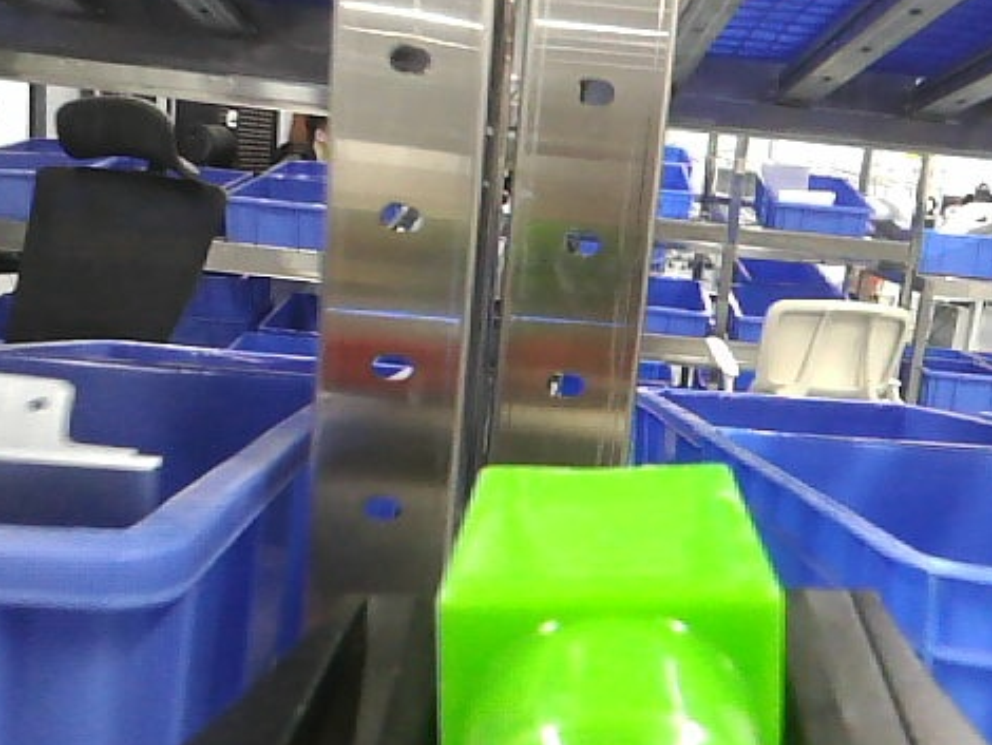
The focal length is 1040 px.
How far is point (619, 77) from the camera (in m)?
0.33
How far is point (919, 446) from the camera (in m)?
0.74
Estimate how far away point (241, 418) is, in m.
0.68
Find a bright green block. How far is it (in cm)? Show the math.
Position in the image: (611, 600)
Endpoints: (442, 694), (780, 691)
Apparent span = sqrt((780 - 442)^2 + (694 - 691)^2) = 338 px
Actual span ≈ 3.0 cm
Depth = focal length * actual span / apparent span = 1040 * 3.0 / 338 = 9.2 cm
